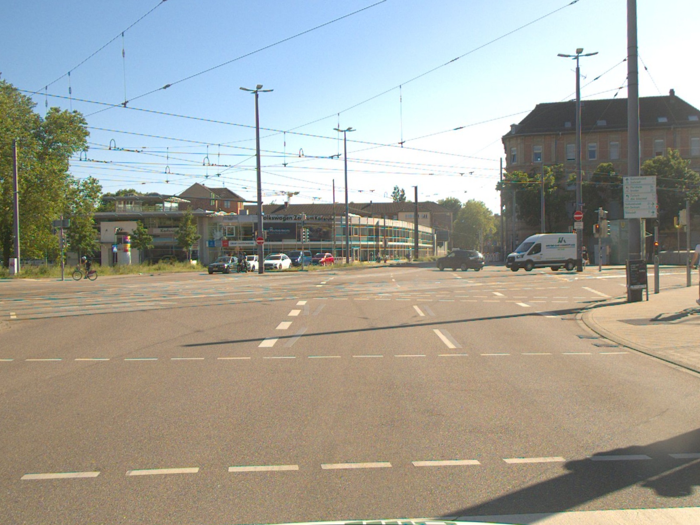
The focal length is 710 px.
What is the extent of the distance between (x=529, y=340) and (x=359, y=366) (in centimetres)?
469

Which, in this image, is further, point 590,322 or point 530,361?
point 590,322

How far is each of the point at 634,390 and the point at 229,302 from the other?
15323 millimetres

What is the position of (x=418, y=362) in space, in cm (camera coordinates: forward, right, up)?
(1036, 101, -140)

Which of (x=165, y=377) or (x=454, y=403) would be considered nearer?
(x=454, y=403)

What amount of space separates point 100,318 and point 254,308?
4.25 m

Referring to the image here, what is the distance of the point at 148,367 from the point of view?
10095 mm

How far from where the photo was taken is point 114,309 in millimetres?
19916

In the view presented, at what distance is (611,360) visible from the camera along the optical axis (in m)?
10.8

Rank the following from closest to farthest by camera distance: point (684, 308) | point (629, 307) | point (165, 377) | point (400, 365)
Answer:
1. point (165, 377)
2. point (400, 365)
3. point (684, 308)
4. point (629, 307)

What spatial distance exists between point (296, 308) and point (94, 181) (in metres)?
66.6

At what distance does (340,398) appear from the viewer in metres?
7.73

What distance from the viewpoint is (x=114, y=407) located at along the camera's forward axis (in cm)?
739

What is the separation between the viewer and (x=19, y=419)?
6725mm

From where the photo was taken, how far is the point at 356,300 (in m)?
22.5

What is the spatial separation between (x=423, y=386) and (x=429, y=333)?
5.99 metres

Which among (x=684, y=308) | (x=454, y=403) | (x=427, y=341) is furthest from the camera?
(x=684, y=308)

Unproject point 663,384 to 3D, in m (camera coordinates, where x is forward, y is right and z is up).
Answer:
(8.69, 3.88, -1.44)

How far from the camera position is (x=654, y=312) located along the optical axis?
17694 mm

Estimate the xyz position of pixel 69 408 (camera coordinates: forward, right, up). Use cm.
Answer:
(721, -284, -141)

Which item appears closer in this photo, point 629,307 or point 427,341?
point 427,341

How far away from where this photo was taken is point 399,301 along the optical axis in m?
22.1

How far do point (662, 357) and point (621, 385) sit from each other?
114 inches
